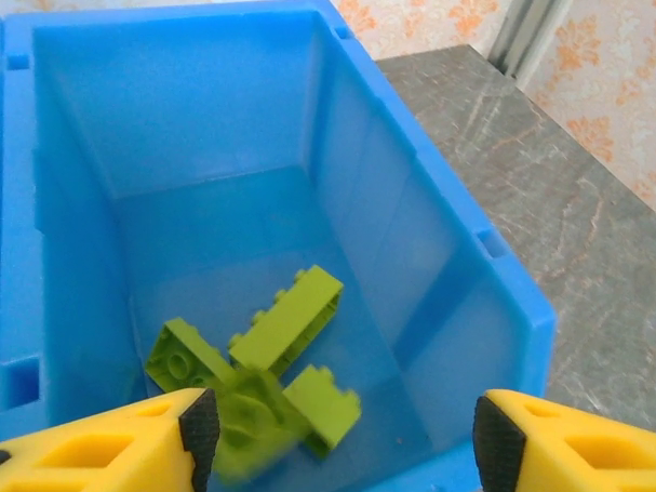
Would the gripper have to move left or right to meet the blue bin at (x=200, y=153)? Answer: Left
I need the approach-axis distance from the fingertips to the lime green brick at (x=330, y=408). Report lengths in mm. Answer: Approx. 68 millimeters
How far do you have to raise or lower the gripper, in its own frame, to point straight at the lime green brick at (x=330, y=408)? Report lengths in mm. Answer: Down by 70 millimeters
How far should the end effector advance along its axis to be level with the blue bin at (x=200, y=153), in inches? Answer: Approx. 7.7 inches
